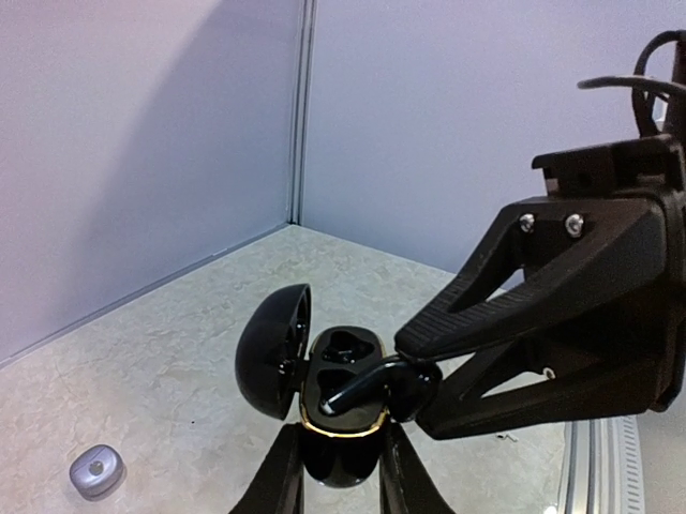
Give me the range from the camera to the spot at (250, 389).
approximately 7.7cm
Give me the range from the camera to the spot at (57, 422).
approximately 32.1cm
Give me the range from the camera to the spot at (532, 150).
approximately 66.6cm
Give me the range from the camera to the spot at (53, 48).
approximately 35.1cm
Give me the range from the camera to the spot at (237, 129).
approximately 74.4cm
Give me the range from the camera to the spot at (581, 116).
approximately 58.8cm
